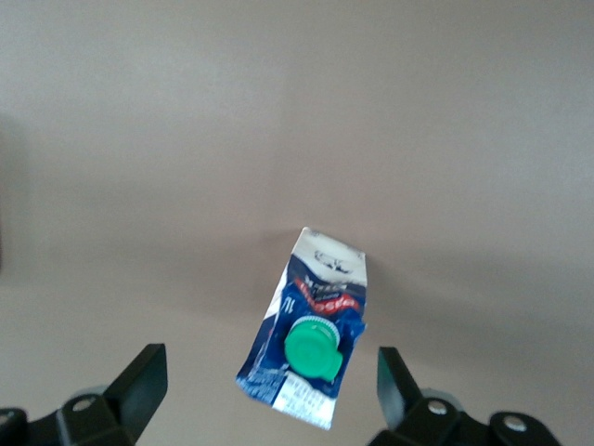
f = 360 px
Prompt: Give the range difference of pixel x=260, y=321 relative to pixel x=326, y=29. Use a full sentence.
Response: Pixel x=260, y=321 sits deeper in the scene than pixel x=326, y=29, by 7 centimeters.

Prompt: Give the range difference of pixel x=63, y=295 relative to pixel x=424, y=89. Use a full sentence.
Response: Pixel x=63, y=295 sits deeper in the scene than pixel x=424, y=89, by 10 centimeters.

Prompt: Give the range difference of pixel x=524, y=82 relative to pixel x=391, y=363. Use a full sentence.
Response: Pixel x=524, y=82 sits deeper in the scene than pixel x=391, y=363, by 22 centimeters.

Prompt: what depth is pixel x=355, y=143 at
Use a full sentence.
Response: The z-distance from the camera to pixel x=355, y=143 is 38 centimeters.

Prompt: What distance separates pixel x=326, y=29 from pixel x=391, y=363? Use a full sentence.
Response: Pixel x=326, y=29 and pixel x=391, y=363 sit about 34 centimeters from each other.

